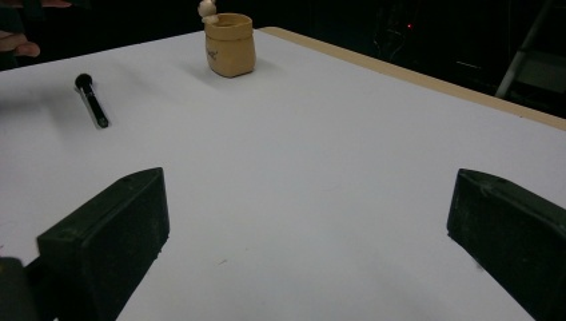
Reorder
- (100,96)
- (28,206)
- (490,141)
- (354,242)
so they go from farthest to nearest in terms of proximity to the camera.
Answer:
(100,96)
(490,141)
(28,206)
(354,242)

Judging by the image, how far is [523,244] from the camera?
0.06 m

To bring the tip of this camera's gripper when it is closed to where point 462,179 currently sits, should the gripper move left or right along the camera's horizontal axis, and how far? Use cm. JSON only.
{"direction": "right", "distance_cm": 4.0}

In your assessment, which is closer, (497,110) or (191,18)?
(497,110)

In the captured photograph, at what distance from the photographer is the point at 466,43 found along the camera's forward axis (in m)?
1.57

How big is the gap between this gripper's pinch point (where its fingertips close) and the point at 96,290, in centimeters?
7.4

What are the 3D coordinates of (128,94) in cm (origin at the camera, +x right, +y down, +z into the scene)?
(-21.9, -9.3, 41.2)

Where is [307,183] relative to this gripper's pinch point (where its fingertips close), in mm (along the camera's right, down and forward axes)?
(14, 16, 157)

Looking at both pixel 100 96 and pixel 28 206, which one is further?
pixel 100 96

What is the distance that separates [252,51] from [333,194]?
0.958 ft

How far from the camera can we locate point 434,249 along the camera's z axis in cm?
21.4

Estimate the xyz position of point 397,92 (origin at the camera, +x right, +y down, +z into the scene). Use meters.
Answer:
(0.164, -0.096, 0.413)

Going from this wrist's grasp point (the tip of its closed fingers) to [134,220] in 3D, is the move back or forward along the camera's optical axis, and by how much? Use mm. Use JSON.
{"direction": "back", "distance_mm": 42}

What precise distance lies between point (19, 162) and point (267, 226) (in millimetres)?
271

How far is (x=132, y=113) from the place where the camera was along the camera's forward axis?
372 millimetres

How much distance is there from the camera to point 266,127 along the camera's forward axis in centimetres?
34.3

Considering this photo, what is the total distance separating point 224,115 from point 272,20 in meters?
1.24

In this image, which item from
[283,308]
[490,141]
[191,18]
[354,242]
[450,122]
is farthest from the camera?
[191,18]

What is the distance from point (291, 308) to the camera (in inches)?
7.14

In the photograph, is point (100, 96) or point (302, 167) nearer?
point (302, 167)

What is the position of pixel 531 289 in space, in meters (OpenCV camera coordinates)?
(0.054, 0.028, 0.062)

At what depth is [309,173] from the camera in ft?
0.92

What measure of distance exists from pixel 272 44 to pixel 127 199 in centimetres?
56.5

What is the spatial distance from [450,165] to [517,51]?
1.46 m

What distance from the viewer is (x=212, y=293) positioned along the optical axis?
189mm

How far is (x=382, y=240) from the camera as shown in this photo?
0.725 feet

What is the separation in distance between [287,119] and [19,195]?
27.4 cm
